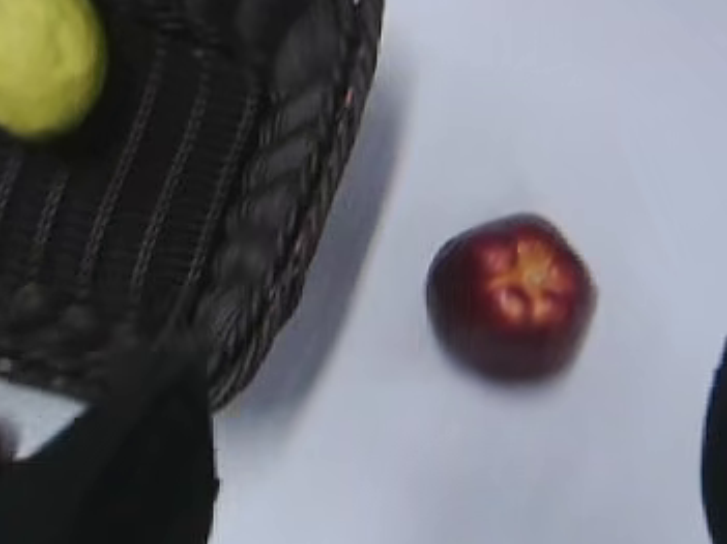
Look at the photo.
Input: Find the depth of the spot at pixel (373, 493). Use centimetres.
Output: ~39.5 cm
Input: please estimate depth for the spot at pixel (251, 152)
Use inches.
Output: ~16.7 in
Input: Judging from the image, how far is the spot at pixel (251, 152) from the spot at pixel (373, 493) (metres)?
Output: ~0.146 m
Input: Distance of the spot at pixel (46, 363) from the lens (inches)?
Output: ~13.5 in
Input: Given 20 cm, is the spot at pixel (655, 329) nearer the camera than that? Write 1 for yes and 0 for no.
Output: 0
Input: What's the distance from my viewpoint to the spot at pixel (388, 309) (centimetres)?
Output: ~40.3 cm
